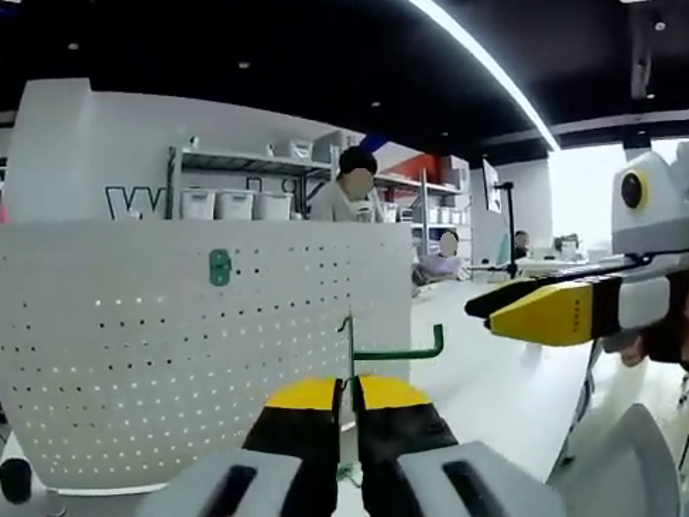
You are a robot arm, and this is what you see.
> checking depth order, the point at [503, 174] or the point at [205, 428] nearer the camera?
The point at [205, 428]
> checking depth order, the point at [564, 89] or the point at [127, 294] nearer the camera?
The point at [127, 294]
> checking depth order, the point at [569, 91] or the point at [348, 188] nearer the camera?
The point at [348, 188]
